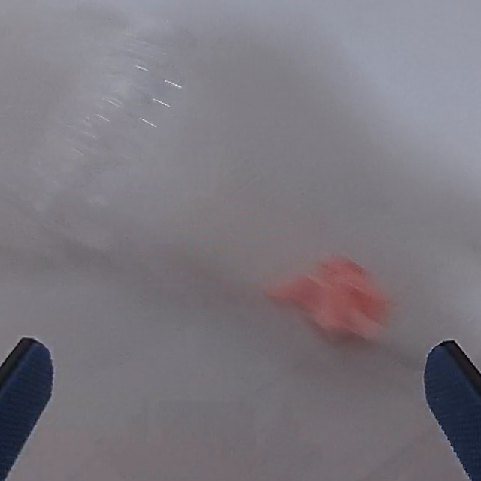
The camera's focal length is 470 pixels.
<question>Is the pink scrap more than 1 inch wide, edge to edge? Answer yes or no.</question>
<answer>yes</answer>
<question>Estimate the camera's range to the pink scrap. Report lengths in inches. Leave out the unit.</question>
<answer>9.5</answer>
